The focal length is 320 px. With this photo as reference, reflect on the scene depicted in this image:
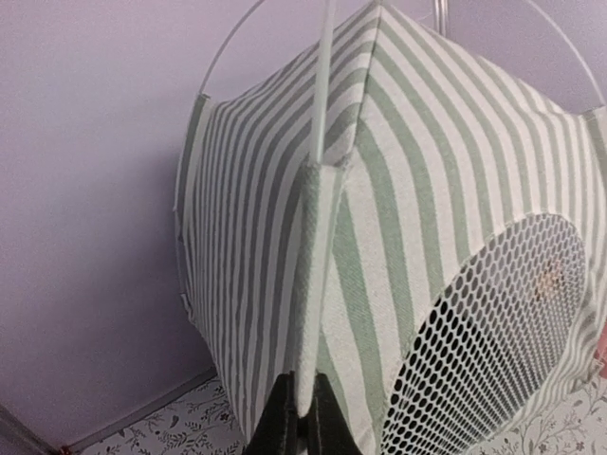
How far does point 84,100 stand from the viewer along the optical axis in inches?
12.41

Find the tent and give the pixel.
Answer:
(408, 190)

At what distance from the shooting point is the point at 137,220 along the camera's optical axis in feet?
1.346

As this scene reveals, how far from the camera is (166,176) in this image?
42.1cm

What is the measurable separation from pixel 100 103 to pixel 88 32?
94 millimetres

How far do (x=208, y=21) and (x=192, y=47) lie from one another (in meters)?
0.047

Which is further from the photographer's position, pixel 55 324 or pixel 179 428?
pixel 179 428

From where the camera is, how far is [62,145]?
0.313 metres

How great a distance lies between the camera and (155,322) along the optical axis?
471 mm

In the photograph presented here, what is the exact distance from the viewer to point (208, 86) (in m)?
0.418

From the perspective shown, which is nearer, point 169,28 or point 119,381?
point 169,28

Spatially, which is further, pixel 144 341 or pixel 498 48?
pixel 498 48

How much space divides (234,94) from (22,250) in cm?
37.2

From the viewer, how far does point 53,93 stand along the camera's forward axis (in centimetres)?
28.6

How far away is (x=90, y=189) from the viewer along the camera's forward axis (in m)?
0.355

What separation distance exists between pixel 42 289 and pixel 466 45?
1031 millimetres

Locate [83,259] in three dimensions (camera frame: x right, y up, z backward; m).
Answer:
(-0.295, -0.049, -0.372)

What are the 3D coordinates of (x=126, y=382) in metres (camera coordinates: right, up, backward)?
(-0.303, -0.277, -0.460)
